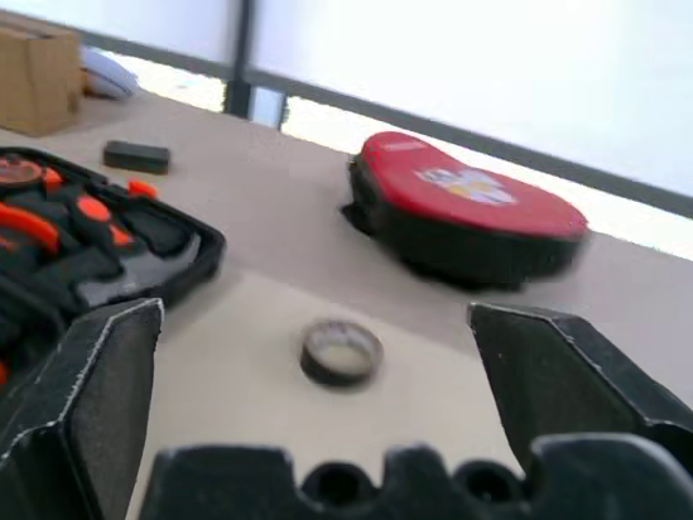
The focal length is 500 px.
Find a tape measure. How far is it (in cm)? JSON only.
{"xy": [341, 356], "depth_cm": 31.6}
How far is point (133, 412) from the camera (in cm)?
8.2
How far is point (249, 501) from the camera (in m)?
0.047
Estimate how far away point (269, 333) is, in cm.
34.4
